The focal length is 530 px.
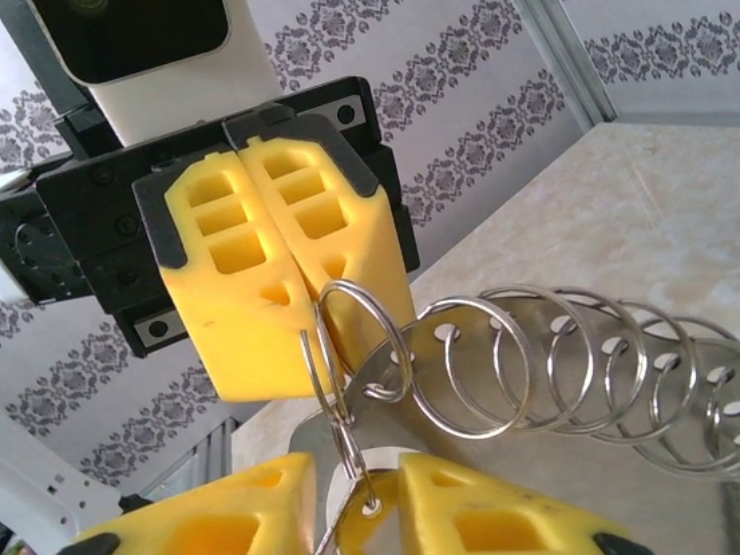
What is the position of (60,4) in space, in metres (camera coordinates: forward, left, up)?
(0.123, 0.074, 0.066)

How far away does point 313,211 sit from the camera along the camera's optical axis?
0.375ft

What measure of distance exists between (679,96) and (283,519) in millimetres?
758

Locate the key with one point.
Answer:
[394, 548]

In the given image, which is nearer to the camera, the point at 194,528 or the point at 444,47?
the point at 194,528

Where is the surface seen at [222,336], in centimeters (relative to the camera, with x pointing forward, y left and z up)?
(10.3, 2.9, -1.2)

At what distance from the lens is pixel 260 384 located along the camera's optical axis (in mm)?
107

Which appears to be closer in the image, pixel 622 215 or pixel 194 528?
pixel 194 528

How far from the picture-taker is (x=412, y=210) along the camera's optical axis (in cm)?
79.2

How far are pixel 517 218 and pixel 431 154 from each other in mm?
160

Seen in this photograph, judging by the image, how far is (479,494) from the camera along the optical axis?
2.92 inches

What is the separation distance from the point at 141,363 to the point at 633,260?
2.125 ft

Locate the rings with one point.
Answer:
(622, 368)

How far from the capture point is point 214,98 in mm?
155

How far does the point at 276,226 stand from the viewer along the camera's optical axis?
112mm

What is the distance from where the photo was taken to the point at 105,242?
14.8 centimetres

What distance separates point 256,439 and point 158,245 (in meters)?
0.65

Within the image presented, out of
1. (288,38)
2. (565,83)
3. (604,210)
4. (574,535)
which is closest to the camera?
(574,535)

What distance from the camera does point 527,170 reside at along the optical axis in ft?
2.69
